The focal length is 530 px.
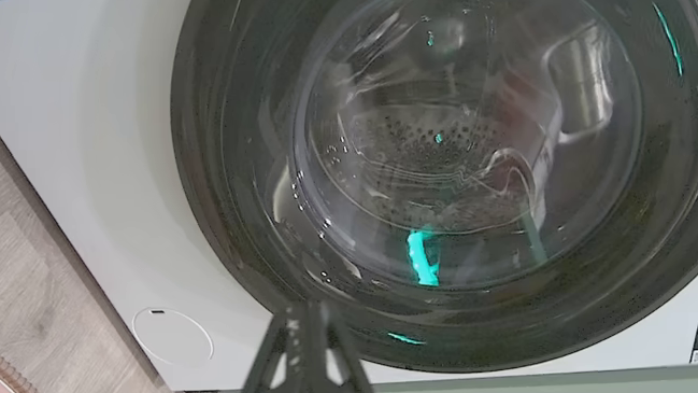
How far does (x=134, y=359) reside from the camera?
71.0 centimetres

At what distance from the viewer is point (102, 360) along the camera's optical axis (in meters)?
0.652

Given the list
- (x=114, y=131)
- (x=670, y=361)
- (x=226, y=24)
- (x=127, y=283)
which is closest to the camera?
(x=226, y=24)

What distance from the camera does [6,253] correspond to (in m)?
0.549

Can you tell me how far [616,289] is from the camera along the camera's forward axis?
1.605 ft

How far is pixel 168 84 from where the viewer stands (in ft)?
1.559

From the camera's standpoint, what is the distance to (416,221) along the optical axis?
53.7cm

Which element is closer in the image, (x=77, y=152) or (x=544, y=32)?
(x=544, y=32)

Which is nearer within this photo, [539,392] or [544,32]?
[544,32]

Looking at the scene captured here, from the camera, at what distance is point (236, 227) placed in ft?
1.672

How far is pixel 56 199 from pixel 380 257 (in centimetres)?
36.7

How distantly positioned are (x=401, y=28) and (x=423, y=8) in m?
0.023

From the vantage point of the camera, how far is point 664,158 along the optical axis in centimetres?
43.7

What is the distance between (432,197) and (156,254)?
31.5cm

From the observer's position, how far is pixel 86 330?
0.636 meters

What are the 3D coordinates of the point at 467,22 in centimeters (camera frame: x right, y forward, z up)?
(9.1, 43.1, 13.5)

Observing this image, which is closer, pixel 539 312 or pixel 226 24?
pixel 226 24

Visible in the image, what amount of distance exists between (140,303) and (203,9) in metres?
0.392

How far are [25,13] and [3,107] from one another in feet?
0.366

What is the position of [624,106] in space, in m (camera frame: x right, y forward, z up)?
(0.218, 0.437, 0.071)

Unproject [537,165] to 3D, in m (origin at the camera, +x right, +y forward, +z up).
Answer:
(0.167, 0.485, 0.027)

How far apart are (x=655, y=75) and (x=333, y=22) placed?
0.245m

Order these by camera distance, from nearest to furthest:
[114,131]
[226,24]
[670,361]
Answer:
[226,24]
[114,131]
[670,361]
